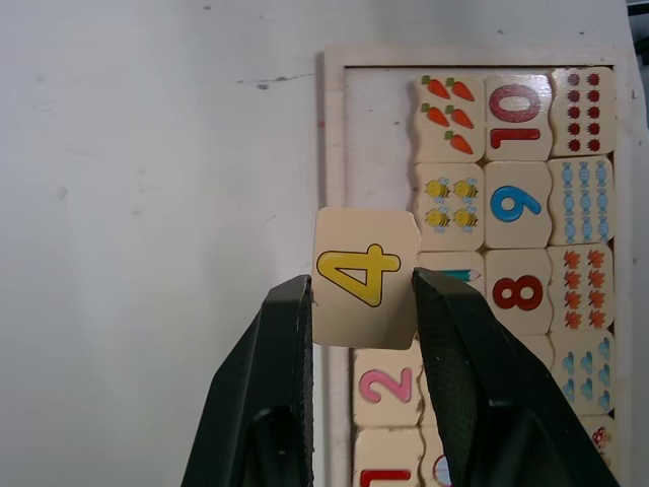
What's the camera depth reading for pixel (351, 168)? Round it. Don't use digits.
Answer: six inches
Please report the distance between the lens and pixel (464, 79). Round it. Don't use digits.
Answer: six inches
What's the distance from my viewpoint to pixel (122, 19)? Round it. Don't use digits.
Answer: six inches
Report the point-to-point distance between pixel (92, 156) and pixel (126, 113). Round it. Don't use digits.
Answer: one inch
